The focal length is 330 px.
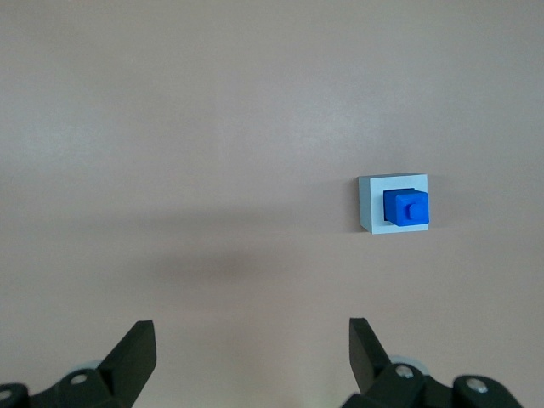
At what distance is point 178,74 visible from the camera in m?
0.577

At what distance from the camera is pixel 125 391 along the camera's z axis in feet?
0.367

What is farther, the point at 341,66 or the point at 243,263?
the point at 243,263

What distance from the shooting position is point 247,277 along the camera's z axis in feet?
2.047

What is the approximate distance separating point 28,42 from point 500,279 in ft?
3.165

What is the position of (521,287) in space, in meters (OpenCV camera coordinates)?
(0.469, 0.159, 0.618)

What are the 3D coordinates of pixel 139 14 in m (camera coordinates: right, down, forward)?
(-0.236, -0.330, 0.564)

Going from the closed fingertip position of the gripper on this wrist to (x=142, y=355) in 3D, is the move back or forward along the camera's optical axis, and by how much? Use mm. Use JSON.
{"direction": "back", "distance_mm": 29}

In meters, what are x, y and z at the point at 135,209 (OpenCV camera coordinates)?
(-0.262, 0.009, 0.610)

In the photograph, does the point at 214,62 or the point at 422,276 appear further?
the point at 422,276

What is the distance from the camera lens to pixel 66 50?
57.4cm

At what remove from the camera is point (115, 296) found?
0.632 meters

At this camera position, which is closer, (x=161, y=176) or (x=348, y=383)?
(x=161, y=176)

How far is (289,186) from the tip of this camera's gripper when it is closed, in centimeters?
45.5

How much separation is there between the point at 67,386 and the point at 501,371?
793 millimetres

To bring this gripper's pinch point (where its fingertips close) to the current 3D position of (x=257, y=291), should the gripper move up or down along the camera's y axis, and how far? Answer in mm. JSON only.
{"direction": "down", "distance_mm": 114}

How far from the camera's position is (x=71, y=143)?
595mm

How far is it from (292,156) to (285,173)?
0.034m

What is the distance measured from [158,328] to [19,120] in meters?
0.466

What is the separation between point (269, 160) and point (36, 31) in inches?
18.32

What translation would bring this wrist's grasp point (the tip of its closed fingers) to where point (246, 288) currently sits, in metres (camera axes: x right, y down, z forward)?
(-0.045, 0.107, 0.472)

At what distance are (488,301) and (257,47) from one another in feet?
2.096

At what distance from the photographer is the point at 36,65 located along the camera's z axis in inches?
22.76

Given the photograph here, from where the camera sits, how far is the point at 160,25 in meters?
0.566

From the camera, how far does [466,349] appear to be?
2.086ft
